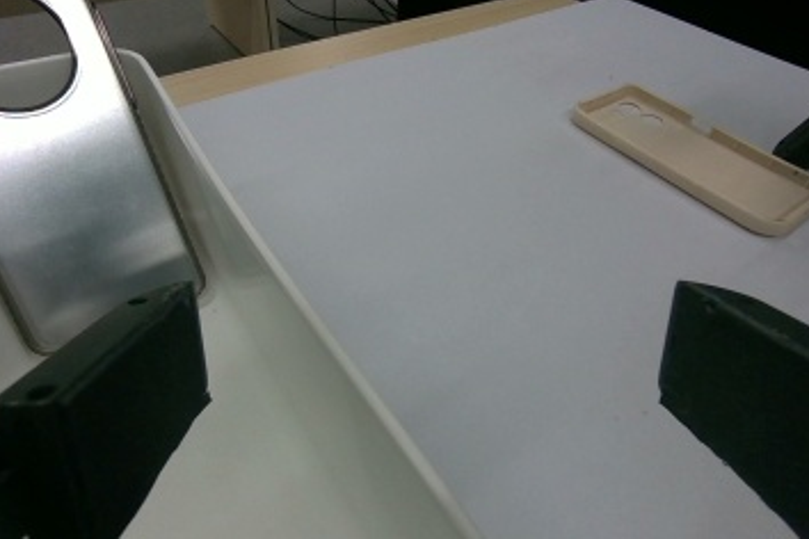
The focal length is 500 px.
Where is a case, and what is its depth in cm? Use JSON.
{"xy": [695, 156], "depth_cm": 36.6}
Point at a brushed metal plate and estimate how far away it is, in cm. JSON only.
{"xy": [67, 208], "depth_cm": 21.9}
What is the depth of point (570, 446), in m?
0.208
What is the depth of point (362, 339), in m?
0.238
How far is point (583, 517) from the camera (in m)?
0.189
